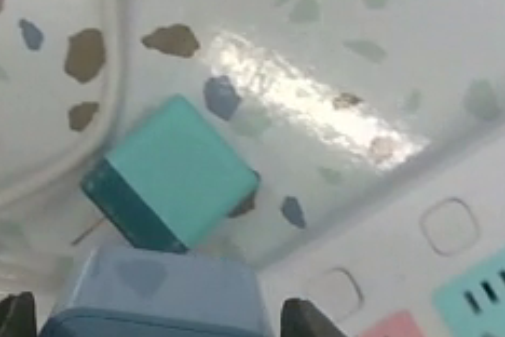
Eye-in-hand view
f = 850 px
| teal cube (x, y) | (173, 173) |
